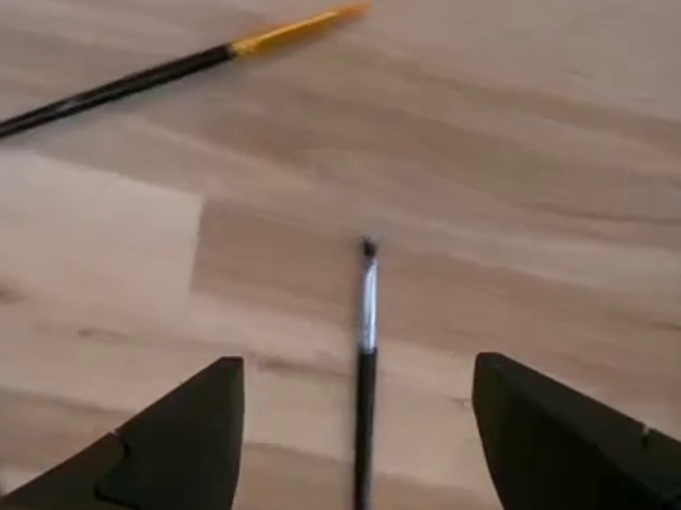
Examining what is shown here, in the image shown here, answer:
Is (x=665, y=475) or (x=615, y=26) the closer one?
(x=665, y=475)

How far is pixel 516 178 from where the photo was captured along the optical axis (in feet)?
0.538

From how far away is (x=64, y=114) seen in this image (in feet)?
0.534

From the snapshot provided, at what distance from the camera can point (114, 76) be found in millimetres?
159

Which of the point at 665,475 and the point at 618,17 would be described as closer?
the point at 665,475

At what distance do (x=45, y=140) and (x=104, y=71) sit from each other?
2.8 cm

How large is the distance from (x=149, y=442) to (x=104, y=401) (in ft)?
0.503

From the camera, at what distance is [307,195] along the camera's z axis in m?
0.170

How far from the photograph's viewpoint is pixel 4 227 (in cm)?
18.0

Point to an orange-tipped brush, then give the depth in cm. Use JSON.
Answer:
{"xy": [95, 97], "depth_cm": 16.0}

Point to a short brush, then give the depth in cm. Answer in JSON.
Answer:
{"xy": [360, 401], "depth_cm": 19.8}

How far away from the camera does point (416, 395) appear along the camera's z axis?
197 mm

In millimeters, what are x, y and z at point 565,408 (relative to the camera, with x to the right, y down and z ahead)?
(30, 21, 82)

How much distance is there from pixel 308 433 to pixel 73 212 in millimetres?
106

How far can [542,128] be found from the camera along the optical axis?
0.158m

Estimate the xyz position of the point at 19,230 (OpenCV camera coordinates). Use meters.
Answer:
(-0.098, -0.007, 0.180)

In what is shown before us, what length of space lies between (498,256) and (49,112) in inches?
5.18

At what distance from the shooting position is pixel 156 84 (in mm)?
158

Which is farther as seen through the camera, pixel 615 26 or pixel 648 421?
pixel 648 421
